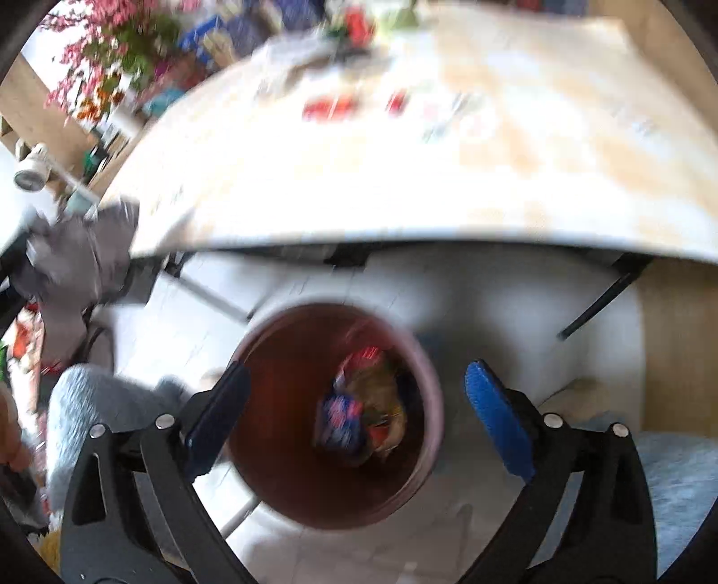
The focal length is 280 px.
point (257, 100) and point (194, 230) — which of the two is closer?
point (194, 230)

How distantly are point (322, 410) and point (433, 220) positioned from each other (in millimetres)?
397

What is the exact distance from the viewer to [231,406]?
0.296 feet

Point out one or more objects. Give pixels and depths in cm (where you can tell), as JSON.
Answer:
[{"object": "grey wrapper", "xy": [76, 260]}, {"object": "bin", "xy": [269, 404], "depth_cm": 36.5}, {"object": "brown paper bag", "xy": [376, 404], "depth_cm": 34.8}]

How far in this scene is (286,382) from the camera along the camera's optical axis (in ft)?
1.292

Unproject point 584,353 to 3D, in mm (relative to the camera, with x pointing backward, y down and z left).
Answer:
(-459, 147, -507)

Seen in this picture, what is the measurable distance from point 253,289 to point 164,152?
1.723ft

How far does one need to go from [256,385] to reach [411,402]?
0.216 metres

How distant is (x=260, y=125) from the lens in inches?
8.95

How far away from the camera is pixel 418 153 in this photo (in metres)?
0.148

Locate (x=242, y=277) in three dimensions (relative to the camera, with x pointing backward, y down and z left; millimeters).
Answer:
(-829, -33, 374)

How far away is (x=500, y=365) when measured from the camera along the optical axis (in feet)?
1.709

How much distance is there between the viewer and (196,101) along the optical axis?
41.6cm

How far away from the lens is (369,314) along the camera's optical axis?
0.287 meters

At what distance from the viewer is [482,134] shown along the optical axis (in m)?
0.142

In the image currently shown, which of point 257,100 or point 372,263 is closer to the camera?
point 257,100

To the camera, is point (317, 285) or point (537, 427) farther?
point (317, 285)

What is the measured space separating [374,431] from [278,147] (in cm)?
34.0
